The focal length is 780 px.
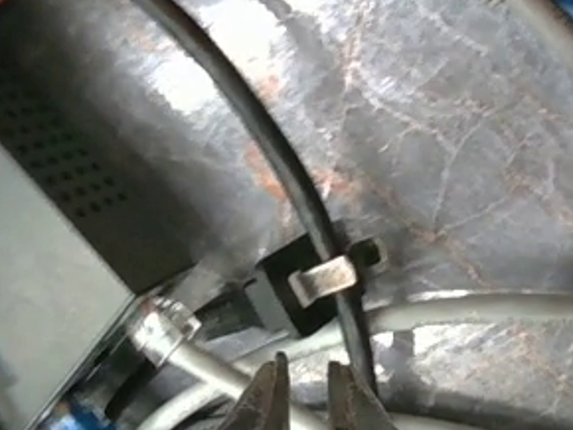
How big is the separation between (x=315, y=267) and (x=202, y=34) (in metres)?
0.055

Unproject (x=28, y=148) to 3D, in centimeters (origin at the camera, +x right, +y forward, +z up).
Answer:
(-5.9, 18.1, 1.5)

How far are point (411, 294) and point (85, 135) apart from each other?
9.7 cm

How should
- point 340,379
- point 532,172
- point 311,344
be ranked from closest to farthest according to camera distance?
point 340,379, point 532,172, point 311,344

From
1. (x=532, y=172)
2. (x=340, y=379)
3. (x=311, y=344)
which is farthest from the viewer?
(x=311, y=344)

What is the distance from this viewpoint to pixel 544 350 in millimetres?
177

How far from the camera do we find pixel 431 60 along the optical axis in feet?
0.557

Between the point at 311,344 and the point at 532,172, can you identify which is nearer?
the point at 532,172

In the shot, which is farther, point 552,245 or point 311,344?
point 311,344

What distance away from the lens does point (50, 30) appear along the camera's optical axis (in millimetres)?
207

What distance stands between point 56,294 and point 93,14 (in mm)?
72

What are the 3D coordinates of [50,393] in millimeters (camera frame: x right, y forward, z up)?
(-59, 192, -45)

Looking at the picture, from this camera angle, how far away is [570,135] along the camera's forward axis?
16.2 centimetres

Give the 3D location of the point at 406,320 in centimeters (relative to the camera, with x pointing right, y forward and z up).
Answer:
(2.8, 18.1, -2.5)

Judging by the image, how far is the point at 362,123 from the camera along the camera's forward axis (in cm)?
18.0

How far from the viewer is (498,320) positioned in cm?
17.5

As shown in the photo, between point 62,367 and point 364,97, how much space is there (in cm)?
9.7

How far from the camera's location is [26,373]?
194mm

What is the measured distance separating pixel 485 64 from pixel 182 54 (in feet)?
0.241

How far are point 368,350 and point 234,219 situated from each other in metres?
0.051

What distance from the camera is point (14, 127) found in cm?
18.4

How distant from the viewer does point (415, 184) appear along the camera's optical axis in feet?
0.586

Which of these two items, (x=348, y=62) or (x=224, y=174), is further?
(x=224, y=174)
